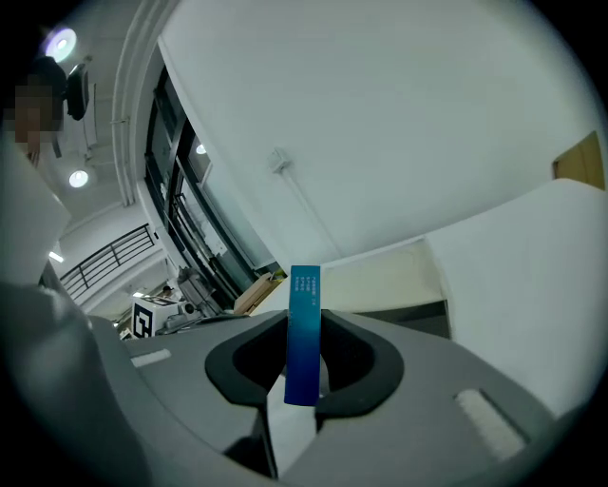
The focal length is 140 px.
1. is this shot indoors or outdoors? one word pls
Indoors
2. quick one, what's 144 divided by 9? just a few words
It's 16
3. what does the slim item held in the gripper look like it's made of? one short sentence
It looks like printed cardboard.
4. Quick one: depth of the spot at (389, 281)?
about 20.7 cm
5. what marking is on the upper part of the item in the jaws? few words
Small, light-colored printed text
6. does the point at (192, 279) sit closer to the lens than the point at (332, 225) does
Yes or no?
no
